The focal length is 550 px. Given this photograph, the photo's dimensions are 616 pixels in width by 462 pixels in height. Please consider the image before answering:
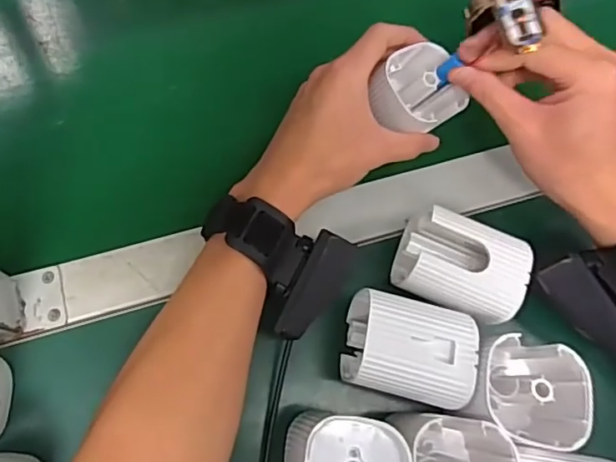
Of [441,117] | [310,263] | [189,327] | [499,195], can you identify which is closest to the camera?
[189,327]

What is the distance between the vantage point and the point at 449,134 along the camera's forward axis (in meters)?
0.453

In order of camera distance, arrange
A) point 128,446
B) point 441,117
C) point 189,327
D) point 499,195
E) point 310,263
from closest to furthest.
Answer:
point 128,446
point 189,327
point 310,263
point 441,117
point 499,195

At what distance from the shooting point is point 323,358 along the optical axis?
37.4cm

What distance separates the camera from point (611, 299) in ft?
1.256

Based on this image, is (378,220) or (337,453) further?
(378,220)

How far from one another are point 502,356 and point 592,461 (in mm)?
67

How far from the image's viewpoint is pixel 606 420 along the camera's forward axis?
0.414m

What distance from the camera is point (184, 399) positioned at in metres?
0.293

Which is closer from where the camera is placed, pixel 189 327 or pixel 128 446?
pixel 128 446

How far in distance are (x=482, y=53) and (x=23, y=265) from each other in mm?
340

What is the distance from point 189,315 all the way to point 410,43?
232 millimetres

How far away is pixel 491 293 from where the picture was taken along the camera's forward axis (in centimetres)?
35.9

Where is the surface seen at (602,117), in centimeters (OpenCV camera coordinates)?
(16.0, -6.6, 33.7)

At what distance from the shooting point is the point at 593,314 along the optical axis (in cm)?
38.5

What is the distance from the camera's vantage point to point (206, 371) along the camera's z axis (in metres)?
0.304

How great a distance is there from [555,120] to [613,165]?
0.141ft

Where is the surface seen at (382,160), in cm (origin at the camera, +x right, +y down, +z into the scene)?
(4.6, -4.7, 36.9)

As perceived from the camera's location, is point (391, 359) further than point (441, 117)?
No

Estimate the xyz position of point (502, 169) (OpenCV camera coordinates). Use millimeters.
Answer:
(138, -48, 434)

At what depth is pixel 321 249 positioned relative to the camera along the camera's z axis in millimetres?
351

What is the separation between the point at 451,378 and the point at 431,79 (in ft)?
0.603

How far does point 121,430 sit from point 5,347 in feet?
0.383
